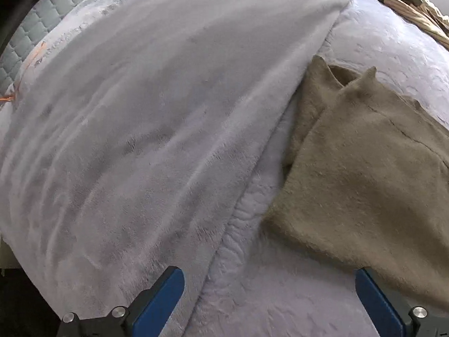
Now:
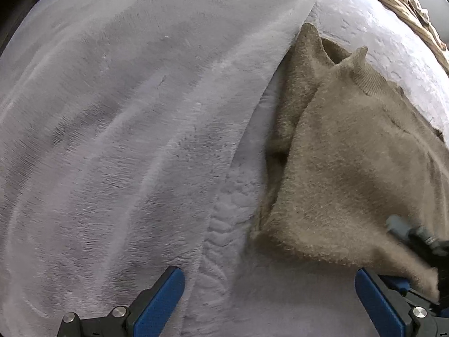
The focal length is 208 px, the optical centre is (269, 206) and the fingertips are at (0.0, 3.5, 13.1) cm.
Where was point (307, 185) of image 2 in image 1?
[307, 188]
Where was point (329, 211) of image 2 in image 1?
[328, 210]
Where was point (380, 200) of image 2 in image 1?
[383, 203]
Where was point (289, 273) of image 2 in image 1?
[294, 257]
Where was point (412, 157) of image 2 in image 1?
[422, 165]
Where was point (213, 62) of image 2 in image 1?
[241, 98]
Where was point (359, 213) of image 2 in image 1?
[360, 213]
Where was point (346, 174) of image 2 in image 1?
[347, 180]
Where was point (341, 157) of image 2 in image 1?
[343, 166]
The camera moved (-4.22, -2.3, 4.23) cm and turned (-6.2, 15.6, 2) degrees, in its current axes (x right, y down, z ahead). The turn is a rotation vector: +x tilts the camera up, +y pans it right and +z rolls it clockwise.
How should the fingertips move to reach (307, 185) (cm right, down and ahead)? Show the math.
In image 1: (307, 188)
Lens distortion: small
With the camera's turn undone = (307, 188) rotated by (6.2, -15.6, -2) degrees = (249, 165)
Shift in x = 249 - 307 = -58 px
Pixels from centre = 249 - 269 = -20 px
Depth = (focal length × move right - pixels from centre × move ahead) / shift = (208 × (-4.22) - (-20) × 4.23) / (-58) = (-877.76 - (-84.6)) / (-58) = -793.16 / (-58) = 13.7 cm
Right of the camera = (x - centre x) × depth / focal length = (307 - 269) × 13.7 / 208 = 2.5 cm
Down from the camera = (y - centre y) × depth / focal length = (185 - 206) × 13.7 / 208 = -1.4 cm
From the fingertips = (right, down, depth) - fingertips = (2.5, -1.4, 13.7) - (0.0, 3.5, 13.1) = (2.5, -4.9, 0.6) cm
Between the fingers? no
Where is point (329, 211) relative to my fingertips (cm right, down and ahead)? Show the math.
In image 1: (328, 210)
Lens distortion: small
With the camera's turn undone = (328, 210) rotated by (6.2, -15.6, -2) degrees = (270, 187)
Shift in x = 270 - 329 = -59 px
Pixels from centre = 270 - 269 = 1 px
Depth = (focal length × move right - pixels from centre × move ahead) / shift = (208 × (-4.22) - 1 × 4.23) / (-59) = (-877.76 - 4.23) / (-59) = -881.99 / (-59) = 14.9 cm
Right of the camera = (x - centre x) × depth / focal length = (329 - 269) × 14.9 / 208 = 4.3 cm
Down from the camera = (y - centre y) × depth / focal length = (211 - 206) × 14.9 / 208 = 0.4 cm
From the fingertips = (right, down, depth) - fingertips = (4.3, 0.4, 14.9) - (0.0, 3.5, 13.1) = (4.3, -3.1, 1.8) cm
Between the fingers? no
